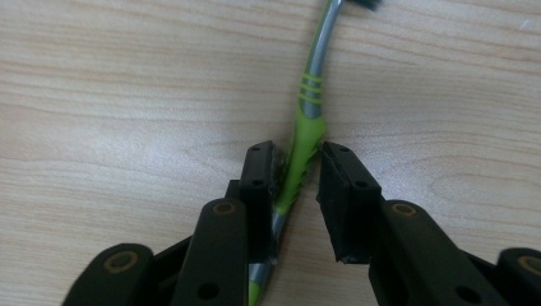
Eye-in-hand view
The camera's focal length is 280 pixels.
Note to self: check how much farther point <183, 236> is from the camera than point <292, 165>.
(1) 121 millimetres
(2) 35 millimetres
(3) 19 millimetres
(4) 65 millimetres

2

